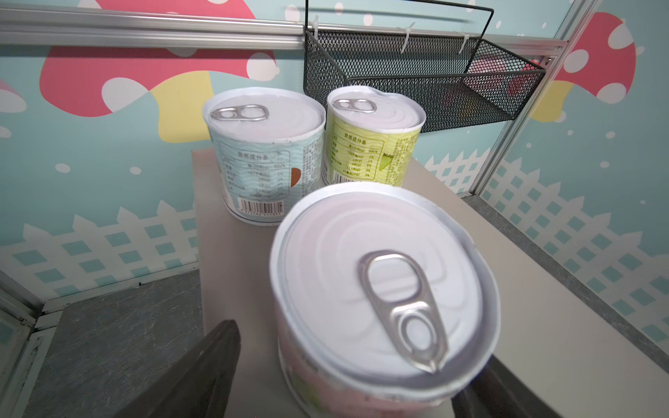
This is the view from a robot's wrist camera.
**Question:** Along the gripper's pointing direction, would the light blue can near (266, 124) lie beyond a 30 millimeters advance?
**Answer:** Yes.

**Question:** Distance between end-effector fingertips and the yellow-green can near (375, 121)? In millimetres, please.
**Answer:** About 127 millimeters.

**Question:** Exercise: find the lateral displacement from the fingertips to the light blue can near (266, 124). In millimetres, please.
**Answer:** Left: 42 millimeters.

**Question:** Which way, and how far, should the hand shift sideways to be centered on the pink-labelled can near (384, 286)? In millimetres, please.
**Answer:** Right: 15 millimeters.

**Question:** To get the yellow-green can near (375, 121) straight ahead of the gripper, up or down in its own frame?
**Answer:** Up.

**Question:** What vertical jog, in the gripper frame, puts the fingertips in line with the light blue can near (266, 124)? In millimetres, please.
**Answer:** Up: 64 millimeters.

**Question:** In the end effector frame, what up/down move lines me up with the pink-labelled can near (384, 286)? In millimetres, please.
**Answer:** Up: 34 millimeters.

